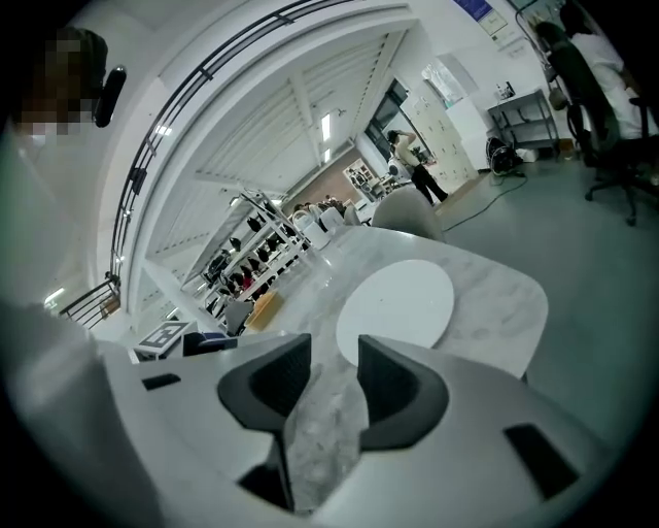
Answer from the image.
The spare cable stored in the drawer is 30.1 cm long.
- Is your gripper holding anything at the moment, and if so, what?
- No, the gripper is open and isn't holding anything.
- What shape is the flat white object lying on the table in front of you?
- The flat white object is round.
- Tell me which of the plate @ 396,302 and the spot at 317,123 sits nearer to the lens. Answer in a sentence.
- Pretty sure it's the plate @ 396,302.
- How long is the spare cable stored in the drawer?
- The spare cable is 30.1 cm long.
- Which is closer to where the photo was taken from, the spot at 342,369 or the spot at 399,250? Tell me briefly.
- Looks like the spot at 342,369.
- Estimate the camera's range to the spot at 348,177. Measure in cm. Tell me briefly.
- 454 centimetres from the camera.
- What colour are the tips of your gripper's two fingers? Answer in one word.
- Black
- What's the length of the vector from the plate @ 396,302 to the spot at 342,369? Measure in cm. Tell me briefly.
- Best guess: 10 centimetres.
